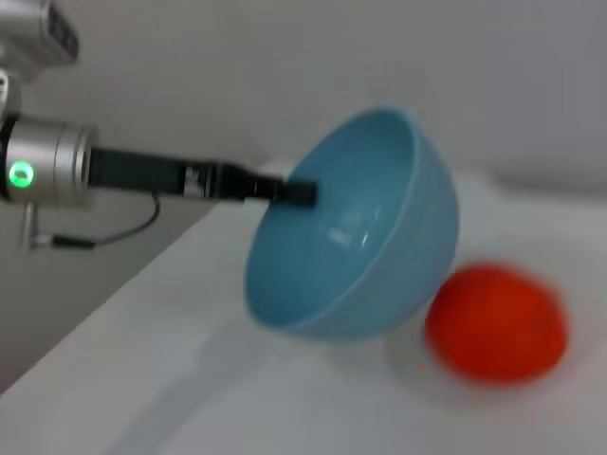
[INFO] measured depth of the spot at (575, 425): 0.336 m
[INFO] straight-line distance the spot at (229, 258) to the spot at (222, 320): 0.125 m
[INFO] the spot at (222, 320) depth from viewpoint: 0.597 m
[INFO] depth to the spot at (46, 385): 0.674 m
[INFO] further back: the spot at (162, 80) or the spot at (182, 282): the spot at (162, 80)
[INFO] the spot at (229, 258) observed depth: 0.707 m
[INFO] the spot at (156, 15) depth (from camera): 0.740 m
